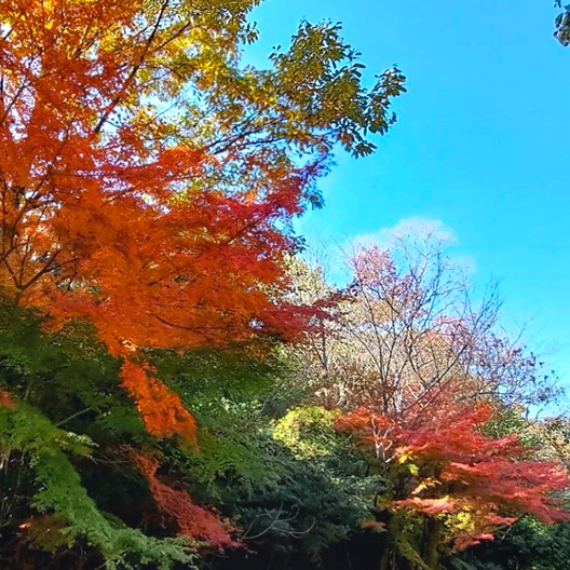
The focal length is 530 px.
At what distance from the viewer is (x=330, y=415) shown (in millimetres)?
10472

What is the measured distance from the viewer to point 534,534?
55.5 feet

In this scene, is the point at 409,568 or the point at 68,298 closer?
the point at 68,298

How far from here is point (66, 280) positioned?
5344 mm

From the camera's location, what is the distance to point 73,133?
170 inches

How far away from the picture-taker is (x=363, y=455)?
10896 mm

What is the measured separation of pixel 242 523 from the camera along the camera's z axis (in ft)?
28.7

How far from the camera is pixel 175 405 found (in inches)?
180

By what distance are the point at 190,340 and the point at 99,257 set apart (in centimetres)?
105

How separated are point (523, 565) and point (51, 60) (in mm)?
20255

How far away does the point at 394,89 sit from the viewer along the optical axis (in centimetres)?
585

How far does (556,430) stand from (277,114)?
47.5 ft

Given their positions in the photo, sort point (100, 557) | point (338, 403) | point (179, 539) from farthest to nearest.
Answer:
1. point (338, 403)
2. point (100, 557)
3. point (179, 539)

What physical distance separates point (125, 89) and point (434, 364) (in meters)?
9.03

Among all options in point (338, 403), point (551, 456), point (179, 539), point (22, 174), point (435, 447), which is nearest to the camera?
point (22, 174)

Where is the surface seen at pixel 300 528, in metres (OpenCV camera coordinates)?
(0.30, 4.00, 9.50)

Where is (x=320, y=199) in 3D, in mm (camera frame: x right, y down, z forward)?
(379, -929, 5516)

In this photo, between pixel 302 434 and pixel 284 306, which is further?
pixel 302 434

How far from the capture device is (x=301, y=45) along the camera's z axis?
18.7 ft

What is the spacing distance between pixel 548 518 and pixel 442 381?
3.02 meters

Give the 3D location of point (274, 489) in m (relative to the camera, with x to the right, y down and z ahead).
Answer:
(-0.13, 3.17, 8.93)

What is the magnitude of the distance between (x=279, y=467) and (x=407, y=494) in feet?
11.3

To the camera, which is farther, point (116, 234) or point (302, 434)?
point (302, 434)
